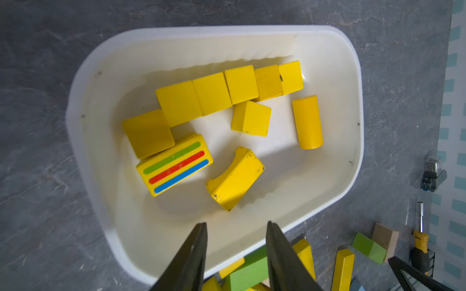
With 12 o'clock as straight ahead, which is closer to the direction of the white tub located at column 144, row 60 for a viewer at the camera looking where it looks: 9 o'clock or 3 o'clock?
9 o'clock
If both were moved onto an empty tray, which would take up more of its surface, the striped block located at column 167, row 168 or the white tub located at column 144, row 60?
the white tub
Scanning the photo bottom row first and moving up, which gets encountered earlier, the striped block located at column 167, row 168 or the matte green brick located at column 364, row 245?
the matte green brick
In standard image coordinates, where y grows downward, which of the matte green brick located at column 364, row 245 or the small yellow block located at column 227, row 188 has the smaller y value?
the small yellow block
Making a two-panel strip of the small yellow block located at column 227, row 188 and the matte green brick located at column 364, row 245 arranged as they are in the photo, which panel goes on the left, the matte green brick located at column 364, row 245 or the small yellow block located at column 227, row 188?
the small yellow block
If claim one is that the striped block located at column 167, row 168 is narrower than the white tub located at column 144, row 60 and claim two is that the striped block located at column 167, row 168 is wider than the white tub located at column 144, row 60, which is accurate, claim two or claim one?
claim one
